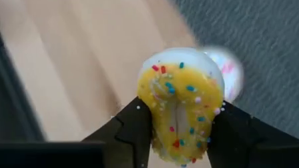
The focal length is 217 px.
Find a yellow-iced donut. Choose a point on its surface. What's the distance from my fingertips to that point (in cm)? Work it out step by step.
Where the fingertips would meet: at (175, 98), depth ≈ 10.9 cm
Yellow-iced donut: at (181, 105), depth ≈ 7.8 cm
Ahead = object depth - fingertip depth = 7.8 - 10.9 = -3.1 cm
Right of the fingertips ≈ -0.1 cm
Down from the fingertips ≈ -0.3 cm
Distance = √(ahead² + right² + down²) = √((-3.1)² + (-0.1)² + (-0.3)²) = 3.1 cm
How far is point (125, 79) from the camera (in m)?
0.205
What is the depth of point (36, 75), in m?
0.228
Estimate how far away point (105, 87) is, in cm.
21.0
